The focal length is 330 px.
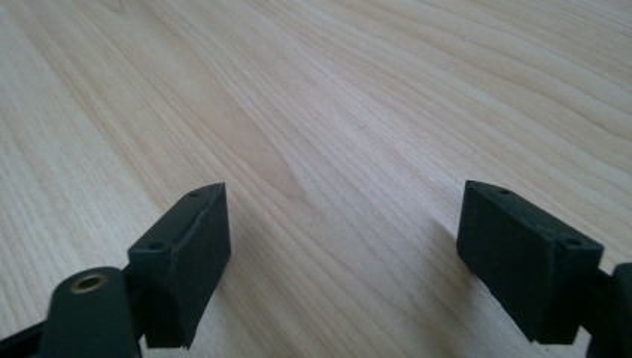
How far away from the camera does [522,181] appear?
0.113 metres

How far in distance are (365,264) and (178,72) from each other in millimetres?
114

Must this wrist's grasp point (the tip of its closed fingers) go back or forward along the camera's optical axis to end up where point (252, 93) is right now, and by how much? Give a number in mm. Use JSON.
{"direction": "forward", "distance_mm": 23}

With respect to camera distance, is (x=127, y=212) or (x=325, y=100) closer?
(x=127, y=212)

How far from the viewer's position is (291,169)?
11.7 cm

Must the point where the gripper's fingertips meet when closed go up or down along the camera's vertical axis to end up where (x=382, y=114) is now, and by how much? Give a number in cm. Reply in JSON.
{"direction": "up", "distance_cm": 3.2}

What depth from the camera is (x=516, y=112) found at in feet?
0.422

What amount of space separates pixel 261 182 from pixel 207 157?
0.077 feet

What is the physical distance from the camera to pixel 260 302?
3.72 inches

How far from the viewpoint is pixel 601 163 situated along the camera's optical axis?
0.383 ft

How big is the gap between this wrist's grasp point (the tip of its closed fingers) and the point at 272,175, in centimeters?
2.6

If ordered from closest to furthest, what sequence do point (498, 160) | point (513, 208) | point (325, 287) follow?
point (513, 208)
point (325, 287)
point (498, 160)

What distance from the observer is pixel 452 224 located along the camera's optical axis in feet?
0.347

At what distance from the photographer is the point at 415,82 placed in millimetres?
137

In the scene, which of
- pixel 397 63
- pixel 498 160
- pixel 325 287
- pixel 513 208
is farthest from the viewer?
pixel 397 63

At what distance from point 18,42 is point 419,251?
0.202m

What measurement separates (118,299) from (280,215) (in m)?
0.059

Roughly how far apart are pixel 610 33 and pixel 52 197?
24.5 cm

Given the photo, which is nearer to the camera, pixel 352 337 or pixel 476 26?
pixel 352 337

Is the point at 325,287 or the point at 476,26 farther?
the point at 476,26

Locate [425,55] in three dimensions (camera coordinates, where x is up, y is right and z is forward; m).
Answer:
(0.055, 0.050, 0.145)

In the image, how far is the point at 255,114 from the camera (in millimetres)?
129

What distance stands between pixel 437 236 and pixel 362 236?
0.079 ft

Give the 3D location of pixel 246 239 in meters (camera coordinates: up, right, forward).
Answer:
(-0.019, -0.022, 0.104)

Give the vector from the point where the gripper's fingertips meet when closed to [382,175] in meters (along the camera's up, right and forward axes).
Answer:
(0.008, 0.015, 0.003)

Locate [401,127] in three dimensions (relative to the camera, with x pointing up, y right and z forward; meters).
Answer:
(0.020, 0.033, 0.126)

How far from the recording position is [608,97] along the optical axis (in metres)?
0.132
